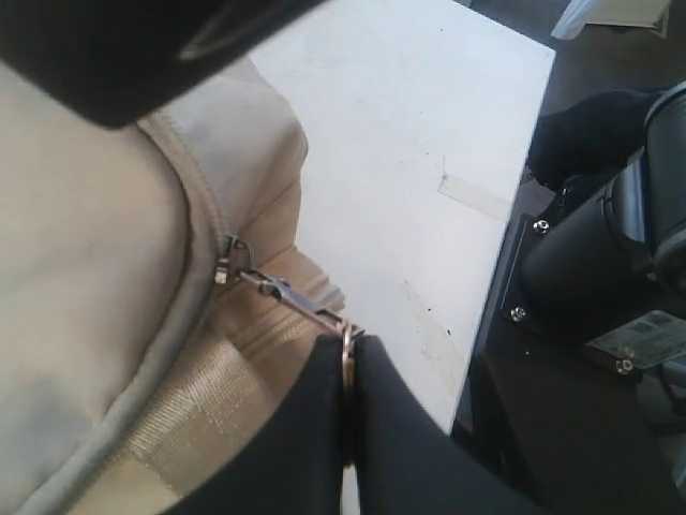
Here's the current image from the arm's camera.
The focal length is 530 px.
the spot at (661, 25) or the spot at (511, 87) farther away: The spot at (661, 25).
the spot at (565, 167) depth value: 86.1 centimeters.
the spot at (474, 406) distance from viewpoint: 32.9 centimeters.
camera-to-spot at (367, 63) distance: 41.5 centimeters.
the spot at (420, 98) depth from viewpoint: 41.2 centimeters.
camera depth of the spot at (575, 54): 182.2 centimeters.
